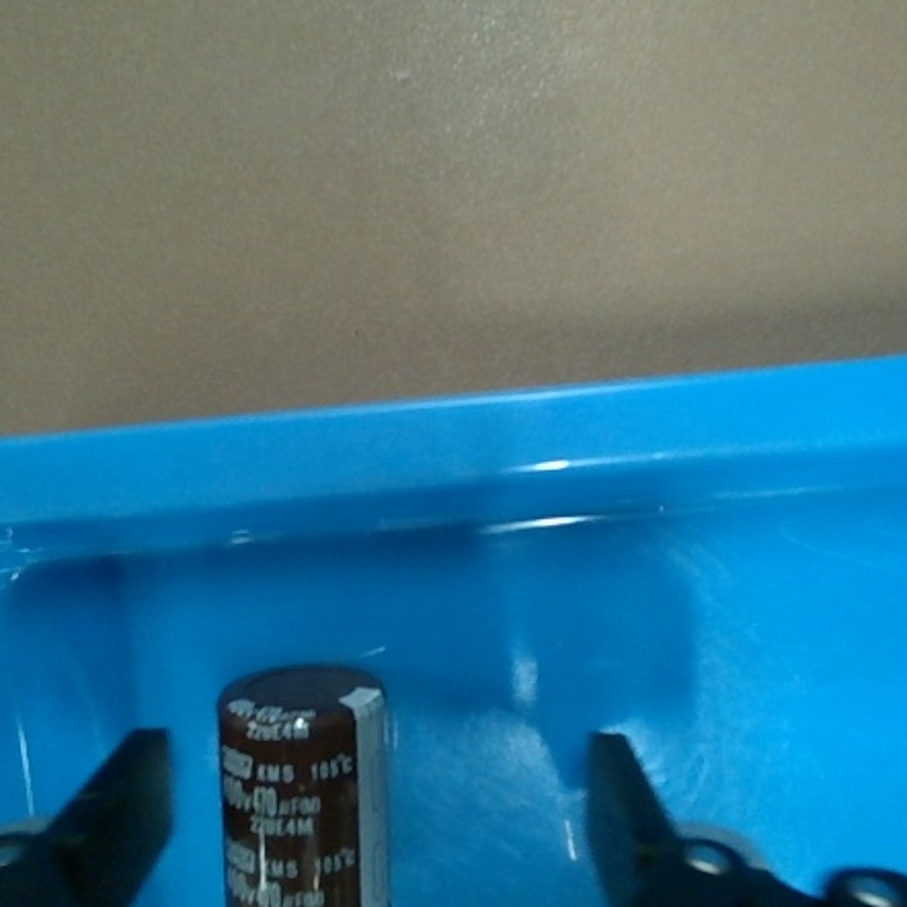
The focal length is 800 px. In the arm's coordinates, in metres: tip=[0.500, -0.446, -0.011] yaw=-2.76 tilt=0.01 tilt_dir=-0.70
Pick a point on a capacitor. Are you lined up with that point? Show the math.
Capacitor: pixel (300, 725)
Spot straight below the gripper: (377, 787)
Gap right in the picture ~ -0.010 m
Gap up in the picture ~ 0.027 m
Picture right, in the arm's axes = (cos(yaw), sin(yaw)) = (cos(-2.76), sin(-2.76)) = (-0.928, -0.372)
Picture up, in the arm's axes = (-sin(yaw), cos(yaw)) = (0.372, -0.928)
Move = gap right * picture right + gap up * picture up = -0.010 * (-0.928, -0.372) + 0.027 * (0.372, -0.928) = (0.019, -0.021) m
Goal = tip + move = (0.500, -0.446) + (0.019, -0.021) = (0.519, -0.467) m
Distance to move = sqrt(0.019**2 + (-0.021)**2) = 0.028 m
Lined up (within 0.02 m)? 0.028 >= 0.02, so no
